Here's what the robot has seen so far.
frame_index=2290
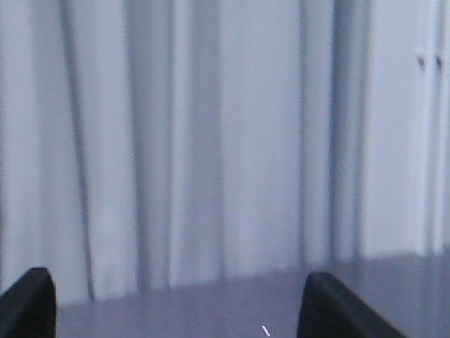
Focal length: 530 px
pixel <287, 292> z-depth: 0.784 m
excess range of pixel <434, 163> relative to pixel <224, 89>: 0.220 m
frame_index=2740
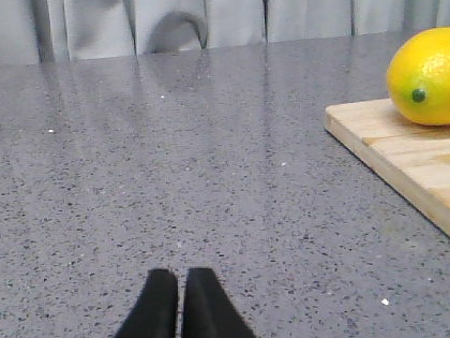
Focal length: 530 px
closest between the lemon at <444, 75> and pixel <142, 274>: pixel <142, 274>
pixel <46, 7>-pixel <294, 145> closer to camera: pixel <294, 145>
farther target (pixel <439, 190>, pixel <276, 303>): pixel <439, 190>
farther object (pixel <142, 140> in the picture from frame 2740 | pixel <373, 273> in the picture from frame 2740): pixel <142, 140> in the picture from frame 2740
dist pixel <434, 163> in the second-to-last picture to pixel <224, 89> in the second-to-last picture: 0.461 m
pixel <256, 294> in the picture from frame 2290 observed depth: 0.768 m
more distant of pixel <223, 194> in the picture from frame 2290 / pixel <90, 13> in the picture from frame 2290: pixel <223, 194> in the picture from frame 2290
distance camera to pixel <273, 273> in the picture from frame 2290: 0.864 m
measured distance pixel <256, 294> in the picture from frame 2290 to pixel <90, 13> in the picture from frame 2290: 0.450 m
